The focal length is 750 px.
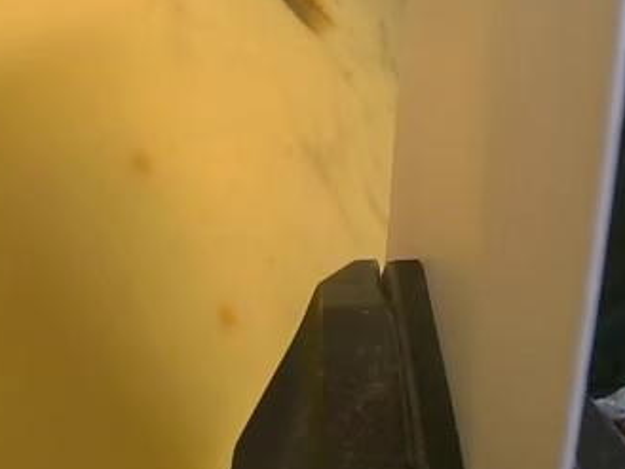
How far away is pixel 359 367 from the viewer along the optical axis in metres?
0.066

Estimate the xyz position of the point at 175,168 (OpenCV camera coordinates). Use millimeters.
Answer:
(-30, -15, 168)

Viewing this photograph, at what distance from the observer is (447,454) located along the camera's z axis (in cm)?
6.0

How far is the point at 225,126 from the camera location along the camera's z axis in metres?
0.193

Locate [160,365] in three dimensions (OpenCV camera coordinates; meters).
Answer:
(-0.028, 0.024, 0.139)

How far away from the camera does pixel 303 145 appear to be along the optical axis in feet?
0.741

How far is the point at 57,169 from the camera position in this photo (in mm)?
138

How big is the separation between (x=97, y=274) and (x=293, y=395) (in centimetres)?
7.7

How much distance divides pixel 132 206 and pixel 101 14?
0.050 metres

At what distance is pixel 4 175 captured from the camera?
12.8cm

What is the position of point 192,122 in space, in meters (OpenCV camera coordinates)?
(-0.029, -0.027, 0.182)

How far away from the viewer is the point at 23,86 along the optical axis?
0.459 feet

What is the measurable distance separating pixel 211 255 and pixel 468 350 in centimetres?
11.0

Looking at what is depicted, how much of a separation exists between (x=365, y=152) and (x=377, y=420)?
0.205 meters

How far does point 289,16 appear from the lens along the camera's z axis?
0.258m

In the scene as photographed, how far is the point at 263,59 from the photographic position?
227 millimetres
